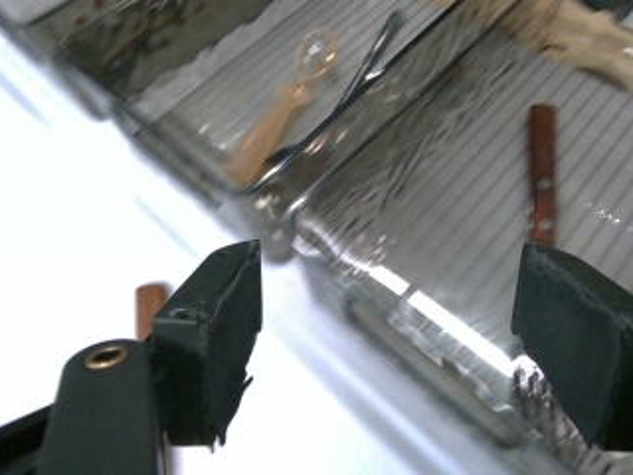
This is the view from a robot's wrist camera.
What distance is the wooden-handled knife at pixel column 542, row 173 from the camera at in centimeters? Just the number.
24.2

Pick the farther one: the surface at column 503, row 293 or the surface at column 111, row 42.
surface at column 111, row 42

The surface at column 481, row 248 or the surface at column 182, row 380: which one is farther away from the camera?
surface at column 481, row 248

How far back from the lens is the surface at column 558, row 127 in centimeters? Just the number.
26.3

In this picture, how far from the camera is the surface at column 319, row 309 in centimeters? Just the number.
23.1

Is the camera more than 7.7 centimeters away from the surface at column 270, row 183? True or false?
true

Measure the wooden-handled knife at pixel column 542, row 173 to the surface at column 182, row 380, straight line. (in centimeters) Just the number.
23.9

